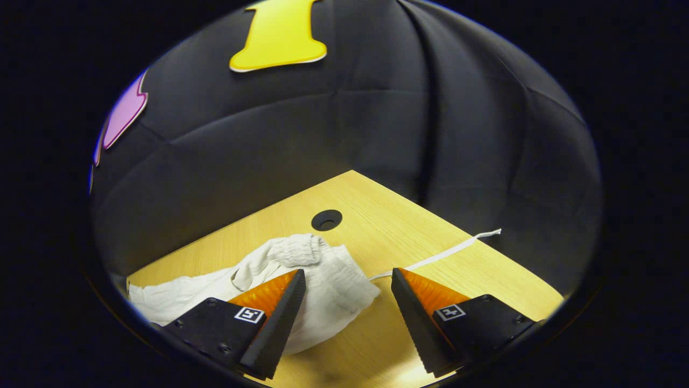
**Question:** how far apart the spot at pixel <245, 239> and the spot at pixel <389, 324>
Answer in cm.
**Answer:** 26.0

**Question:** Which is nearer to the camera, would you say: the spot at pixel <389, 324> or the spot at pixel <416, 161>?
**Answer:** spot at pixel <389, 324>

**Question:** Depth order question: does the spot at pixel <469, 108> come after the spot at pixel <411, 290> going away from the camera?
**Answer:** Yep

